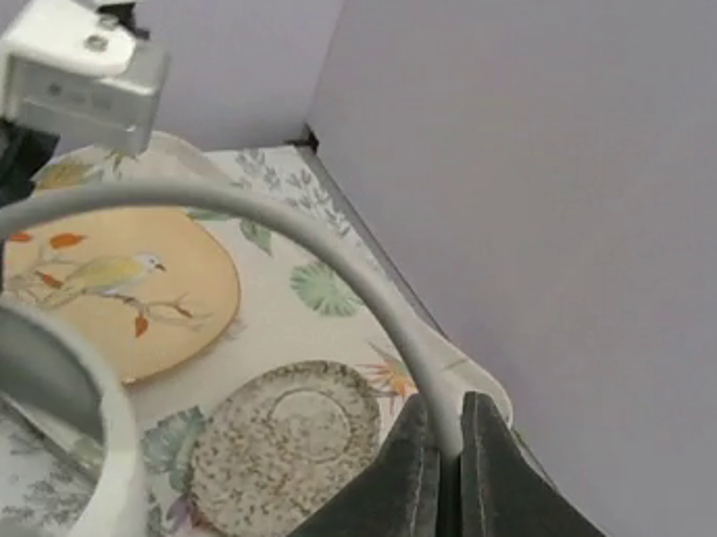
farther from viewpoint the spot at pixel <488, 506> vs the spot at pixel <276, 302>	The spot at pixel <276, 302>.
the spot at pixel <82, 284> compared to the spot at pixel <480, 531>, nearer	The spot at pixel <480, 531>.
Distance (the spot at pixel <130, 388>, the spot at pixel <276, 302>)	15 centimeters.
